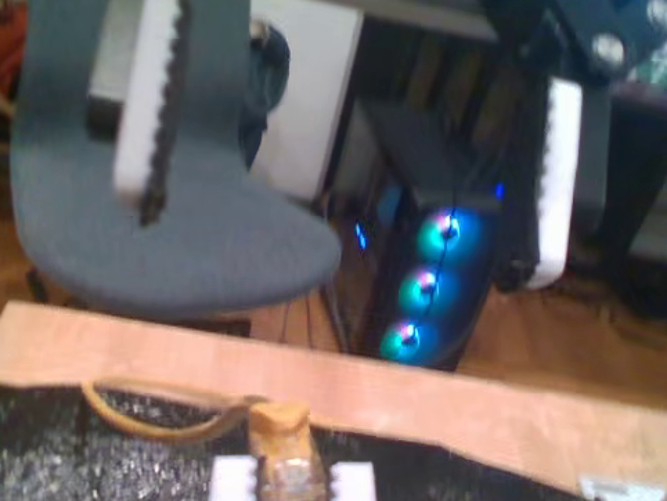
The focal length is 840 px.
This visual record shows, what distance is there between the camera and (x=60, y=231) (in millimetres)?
1305

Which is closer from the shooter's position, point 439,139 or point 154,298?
point 154,298

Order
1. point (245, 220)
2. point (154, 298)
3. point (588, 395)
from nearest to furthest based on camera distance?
point (154, 298), point (245, 220), point (588, 395)

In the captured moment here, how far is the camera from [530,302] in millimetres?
2602

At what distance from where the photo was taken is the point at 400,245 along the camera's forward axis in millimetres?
1843

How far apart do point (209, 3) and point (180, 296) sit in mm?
622

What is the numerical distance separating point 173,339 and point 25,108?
0.959 metres

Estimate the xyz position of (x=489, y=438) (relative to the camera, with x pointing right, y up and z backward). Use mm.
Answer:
(131, -158, -709)

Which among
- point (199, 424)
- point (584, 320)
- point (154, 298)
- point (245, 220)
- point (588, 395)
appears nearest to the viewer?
point (199, 424)

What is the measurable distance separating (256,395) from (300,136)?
1786 mm

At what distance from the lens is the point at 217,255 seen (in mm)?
1380

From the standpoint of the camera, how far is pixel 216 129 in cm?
172.0

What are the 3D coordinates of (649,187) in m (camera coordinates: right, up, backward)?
(0.877, 0.173, -2.394)

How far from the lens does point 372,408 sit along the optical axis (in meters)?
0.707

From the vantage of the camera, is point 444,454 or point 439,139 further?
point 439,139

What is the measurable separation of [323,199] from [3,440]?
6.765 ft

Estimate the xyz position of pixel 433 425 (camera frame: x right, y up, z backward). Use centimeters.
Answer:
(8.4, -14.7, -70.5)

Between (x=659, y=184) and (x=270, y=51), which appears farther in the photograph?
(x=659, y=184)

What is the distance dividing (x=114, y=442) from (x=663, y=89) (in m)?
1.858

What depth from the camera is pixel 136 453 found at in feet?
1.587

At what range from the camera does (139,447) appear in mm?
488

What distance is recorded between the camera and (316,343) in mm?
2119

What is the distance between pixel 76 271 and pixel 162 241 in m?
0.173
